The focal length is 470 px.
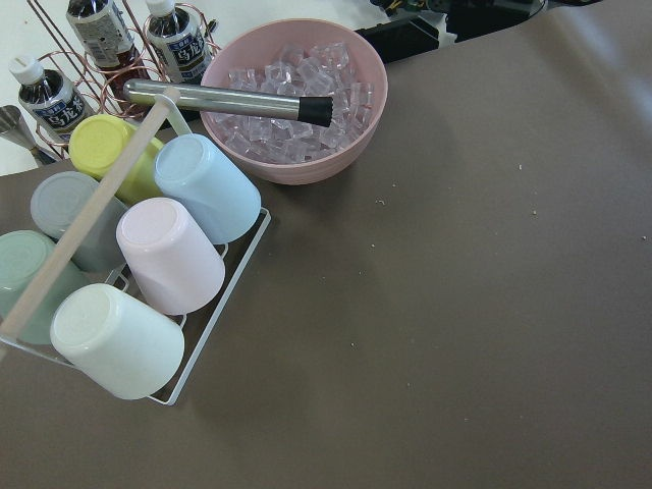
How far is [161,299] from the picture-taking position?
0.394m

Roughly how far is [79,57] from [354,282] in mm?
461

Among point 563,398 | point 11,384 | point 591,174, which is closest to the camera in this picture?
point 563,398

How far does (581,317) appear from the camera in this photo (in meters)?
0.472

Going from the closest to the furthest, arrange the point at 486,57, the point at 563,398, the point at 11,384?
the point at 563,398, the point at 11,384, the point at 486,57

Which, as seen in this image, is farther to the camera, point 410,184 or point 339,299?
point 410,184

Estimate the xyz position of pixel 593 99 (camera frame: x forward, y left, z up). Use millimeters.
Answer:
(577, -326, 181)

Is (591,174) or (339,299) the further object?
(591,174)

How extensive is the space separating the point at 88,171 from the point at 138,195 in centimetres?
4.7

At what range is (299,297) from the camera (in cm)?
50.2

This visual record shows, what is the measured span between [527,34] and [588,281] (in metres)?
0.347

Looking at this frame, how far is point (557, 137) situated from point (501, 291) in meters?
0.211

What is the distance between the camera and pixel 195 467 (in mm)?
442

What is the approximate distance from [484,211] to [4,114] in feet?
2.047

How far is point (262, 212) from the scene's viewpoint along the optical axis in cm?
54.3

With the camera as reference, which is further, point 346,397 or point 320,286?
point 320,286

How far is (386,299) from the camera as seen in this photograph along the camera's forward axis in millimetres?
494

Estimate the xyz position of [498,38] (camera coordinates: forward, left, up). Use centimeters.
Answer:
(62.7, -22.8, 27.7)

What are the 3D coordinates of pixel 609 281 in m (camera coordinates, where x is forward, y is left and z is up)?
(0.484, -0.290, -0.035)

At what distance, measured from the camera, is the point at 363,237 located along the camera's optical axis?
1.722 feet

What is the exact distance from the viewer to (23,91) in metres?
0.536

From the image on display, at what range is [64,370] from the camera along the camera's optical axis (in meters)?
0.489
